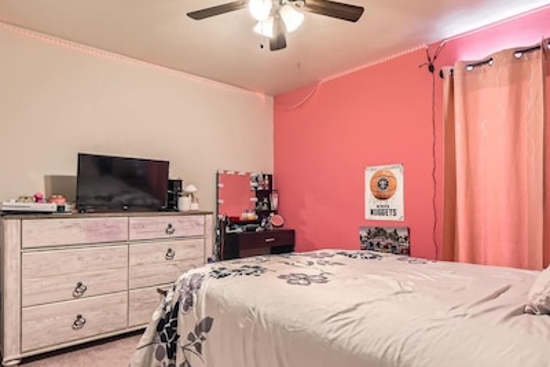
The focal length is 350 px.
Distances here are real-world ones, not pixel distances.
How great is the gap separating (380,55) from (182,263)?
8.66 feet

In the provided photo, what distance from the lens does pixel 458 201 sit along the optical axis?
2.69 m

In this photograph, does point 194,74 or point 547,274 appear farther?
point 194,74

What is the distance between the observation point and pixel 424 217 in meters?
3.03

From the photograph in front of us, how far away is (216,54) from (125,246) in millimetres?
1868

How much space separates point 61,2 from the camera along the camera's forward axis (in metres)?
2.51

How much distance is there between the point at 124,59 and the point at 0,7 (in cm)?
95

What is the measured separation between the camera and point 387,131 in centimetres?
332

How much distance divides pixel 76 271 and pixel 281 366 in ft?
6.72

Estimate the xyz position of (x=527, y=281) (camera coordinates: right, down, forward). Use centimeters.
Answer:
(118, 46, 156)

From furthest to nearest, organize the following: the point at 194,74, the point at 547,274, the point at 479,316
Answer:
1. the point at 194,74
2. the point at 547,274
3. the point at 479,316

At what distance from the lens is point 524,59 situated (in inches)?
95.3

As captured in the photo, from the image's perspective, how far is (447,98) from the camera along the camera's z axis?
281 centimetres

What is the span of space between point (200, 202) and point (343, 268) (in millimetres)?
2352

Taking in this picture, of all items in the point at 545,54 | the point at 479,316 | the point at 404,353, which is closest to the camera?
the point at 404,353

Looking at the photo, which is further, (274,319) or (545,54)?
(545,54)

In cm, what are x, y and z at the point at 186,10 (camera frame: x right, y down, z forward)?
(-62, -122, 258)

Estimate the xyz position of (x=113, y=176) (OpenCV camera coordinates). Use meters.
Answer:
(-1.36, -0.05, 3.03)

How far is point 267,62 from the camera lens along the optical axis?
3.48 meters

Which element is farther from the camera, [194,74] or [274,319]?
[194,74]

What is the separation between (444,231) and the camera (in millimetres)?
2779

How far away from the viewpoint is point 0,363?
94.4 inches

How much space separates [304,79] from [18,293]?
10.4 feet
